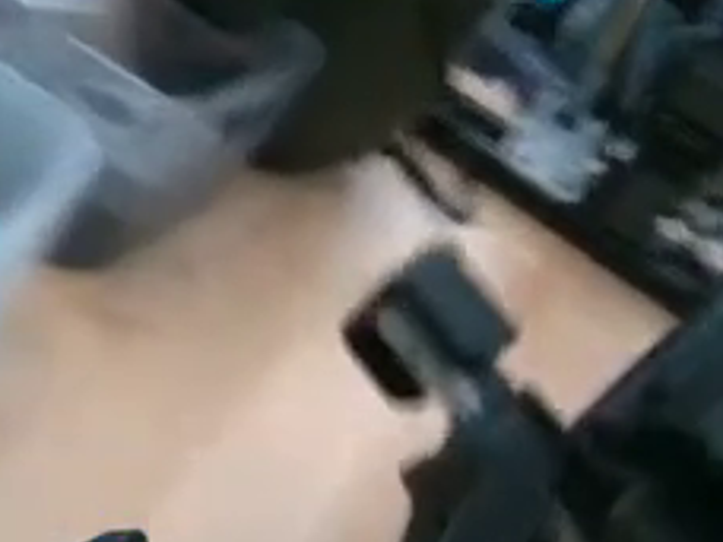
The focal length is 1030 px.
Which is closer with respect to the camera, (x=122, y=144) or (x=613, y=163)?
(x=122, y=144)

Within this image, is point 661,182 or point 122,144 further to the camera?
point 661,182

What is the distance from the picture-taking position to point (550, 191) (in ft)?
2.070

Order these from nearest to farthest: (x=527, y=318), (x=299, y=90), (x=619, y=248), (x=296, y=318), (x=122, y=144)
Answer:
(x=122, y=144)
(x=296, y=318)
(x=299, y=90)
(x=527, y=318)
(x=619, y=248)

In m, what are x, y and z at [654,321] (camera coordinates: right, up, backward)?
(0.175, -0.031, -0.606)

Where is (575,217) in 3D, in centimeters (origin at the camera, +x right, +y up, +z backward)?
(13.1, 3.2, -62.9)

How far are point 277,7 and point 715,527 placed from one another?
29.4 cm

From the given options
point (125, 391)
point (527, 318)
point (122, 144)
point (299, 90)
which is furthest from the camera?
point (527, 318)

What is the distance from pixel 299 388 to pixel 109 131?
116 mm

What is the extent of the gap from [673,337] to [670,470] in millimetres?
41

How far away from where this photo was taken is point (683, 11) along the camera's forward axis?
36.93 inches

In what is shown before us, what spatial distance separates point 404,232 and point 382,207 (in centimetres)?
2.1

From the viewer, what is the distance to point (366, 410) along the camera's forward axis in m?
0.399

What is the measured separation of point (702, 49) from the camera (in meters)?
0.582

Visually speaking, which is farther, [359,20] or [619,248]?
[619,248]

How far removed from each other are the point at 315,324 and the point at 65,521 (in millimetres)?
161

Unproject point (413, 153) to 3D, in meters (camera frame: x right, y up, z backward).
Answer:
(0.031, 0.067, -0.607)

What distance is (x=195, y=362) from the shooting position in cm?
37.2

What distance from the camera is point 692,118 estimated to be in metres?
0.603

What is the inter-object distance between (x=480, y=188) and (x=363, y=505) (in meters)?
0.314

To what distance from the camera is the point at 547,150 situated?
675mm

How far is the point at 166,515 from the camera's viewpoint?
0.308 m

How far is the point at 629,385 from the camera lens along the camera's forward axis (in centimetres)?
27.1
